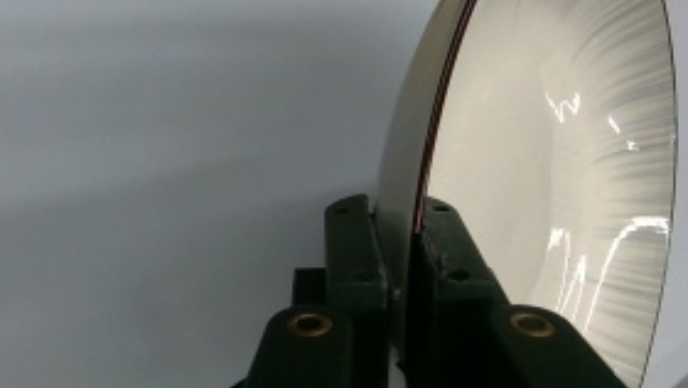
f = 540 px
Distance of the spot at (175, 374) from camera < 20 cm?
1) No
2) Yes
2)
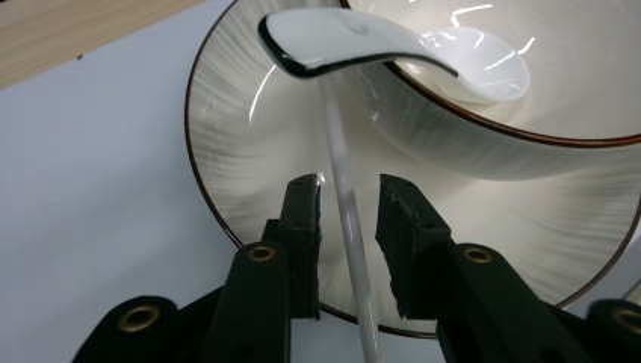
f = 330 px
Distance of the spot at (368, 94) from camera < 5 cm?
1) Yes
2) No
2)
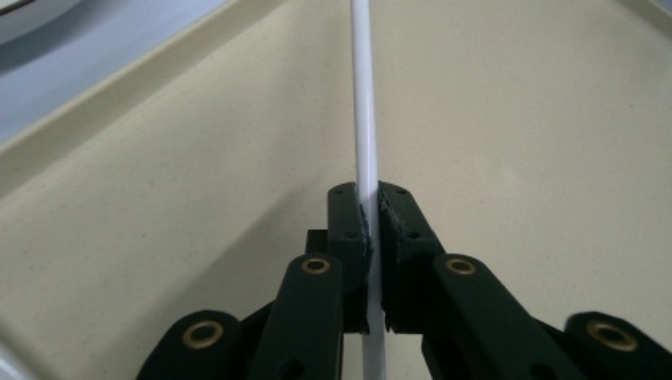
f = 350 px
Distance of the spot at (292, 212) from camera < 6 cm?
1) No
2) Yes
1)
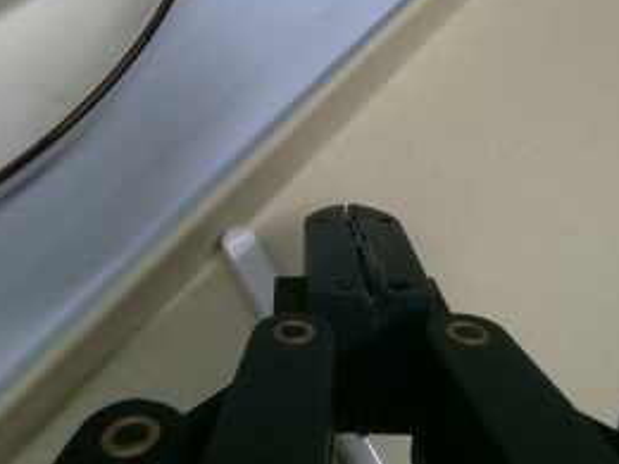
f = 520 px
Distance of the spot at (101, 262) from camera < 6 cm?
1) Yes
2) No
2)
